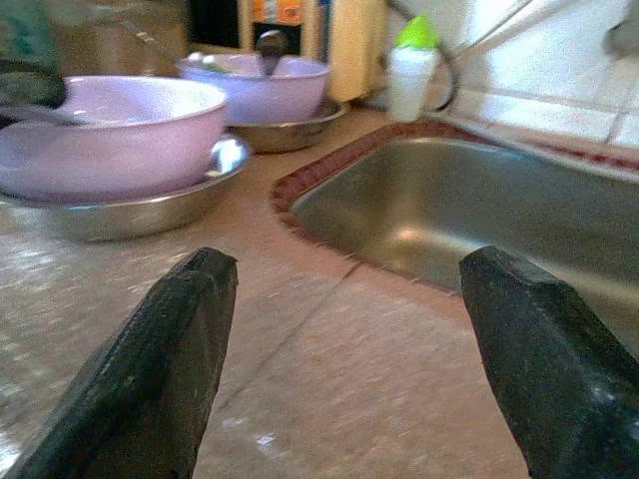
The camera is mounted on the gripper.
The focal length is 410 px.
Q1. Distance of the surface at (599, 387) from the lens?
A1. 2.2 inches

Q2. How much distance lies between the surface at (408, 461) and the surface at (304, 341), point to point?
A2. 2.3 inches

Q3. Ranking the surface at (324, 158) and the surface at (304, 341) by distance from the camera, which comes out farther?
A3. The surface at (324, 158)

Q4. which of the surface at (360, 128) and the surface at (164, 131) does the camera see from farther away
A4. The surface at (360, 128)

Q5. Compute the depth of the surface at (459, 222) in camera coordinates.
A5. 19.7 inches

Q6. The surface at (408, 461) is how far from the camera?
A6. 4.7 inches

